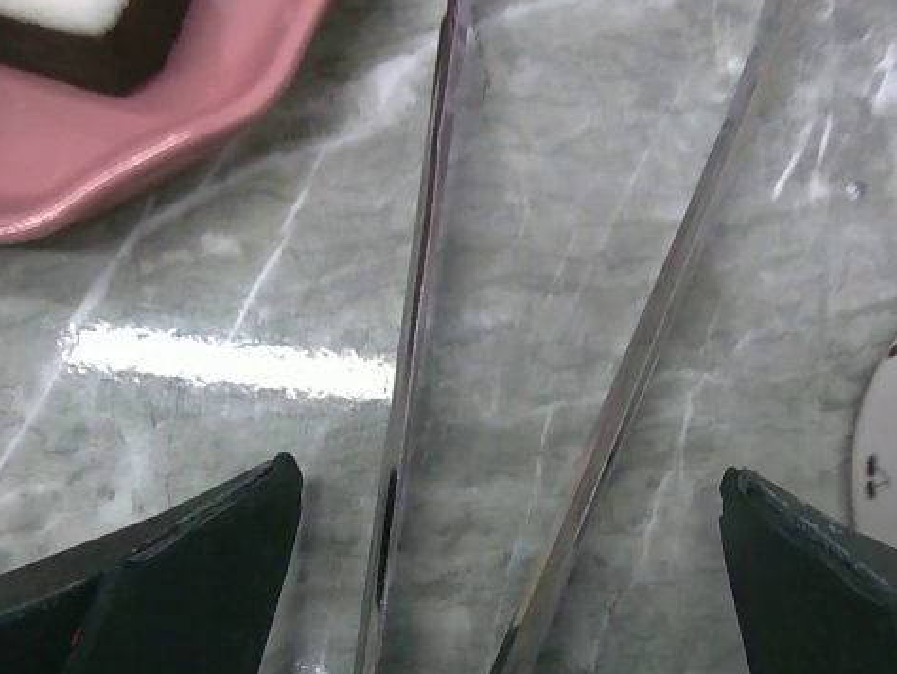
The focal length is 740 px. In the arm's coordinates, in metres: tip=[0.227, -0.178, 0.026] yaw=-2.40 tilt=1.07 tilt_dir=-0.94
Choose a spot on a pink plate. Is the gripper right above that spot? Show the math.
Pink plate: at (36, 152)
Where the gripper would land: (494, 485)
Error right in the picture ≈ -0.100 m
Error up in the picture ≈ 0.067 m
Picture right, in the arm's axes = (cos(yaw), sin(yaw)) = (cos(-2.40), sin(-2.40)) = (-0.737, -0.675)
Picture up, in the arm's axes = (-sin(yaw), cos(yaw)) = (0.675, -0.737)
Move = error right × picture right + error up × picture up = -0.100 × (-0.737, -0.675) + 0.067 × (0.675, -0.737) = (0.119, 0.018) m
Target = tip + move = (0.227, -0.178) + (0.119, 0.018) = (0.346, -0.160) m
Length of the move = √(0.119² + 0.018²) = 0.120 m
Lined up (within 0.02 m)? 0.120 ≥ 0.02, so no
